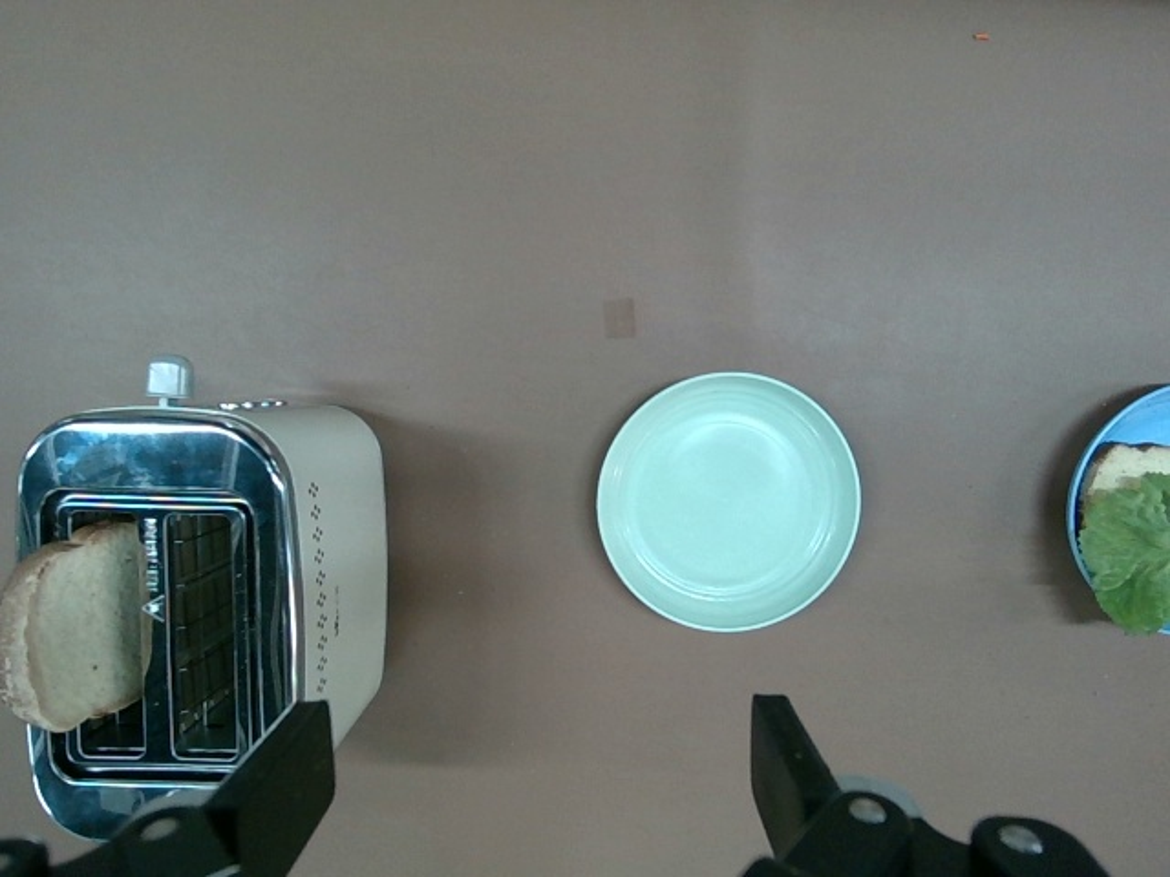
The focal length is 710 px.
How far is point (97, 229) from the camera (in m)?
0.543
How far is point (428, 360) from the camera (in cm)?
55.1
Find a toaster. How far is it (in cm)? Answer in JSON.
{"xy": [253, 501], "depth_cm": 37.7}
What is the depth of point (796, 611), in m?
0.545
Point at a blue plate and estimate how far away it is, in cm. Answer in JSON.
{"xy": [1143, 421], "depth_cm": 54.5}
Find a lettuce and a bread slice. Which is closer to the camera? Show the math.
Lettuce: at (1127, 519), depth ≈ 52.1 cm
Bread slice: at (75, 625), depth ≈ 36.5 cm
Comparison: 36.5 < 52.1
Answer: bread slice
